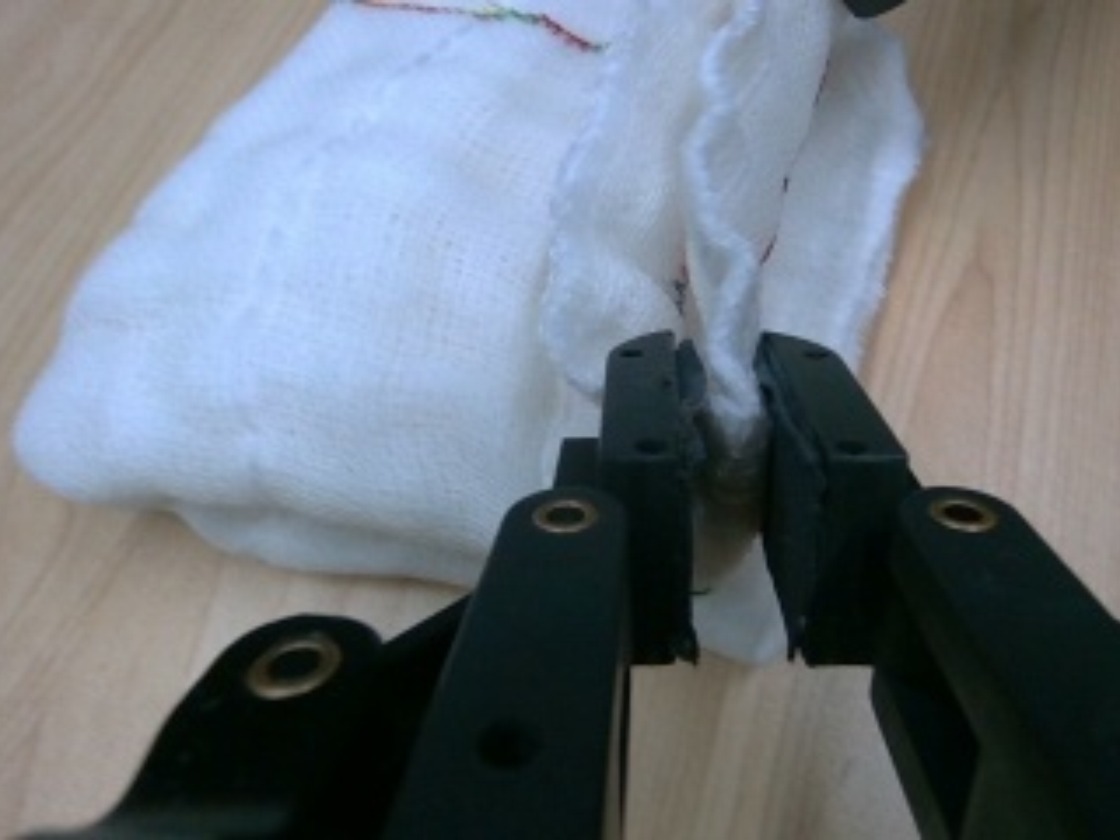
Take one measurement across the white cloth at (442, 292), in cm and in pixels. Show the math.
Physical size: about 13.2 cm
Endpoints: (78, 292), (880, 292)
Size in pixels = 880 - 78 = 802 px
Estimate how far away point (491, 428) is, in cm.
9.9
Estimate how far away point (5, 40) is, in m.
0.197
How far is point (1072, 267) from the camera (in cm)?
15.3
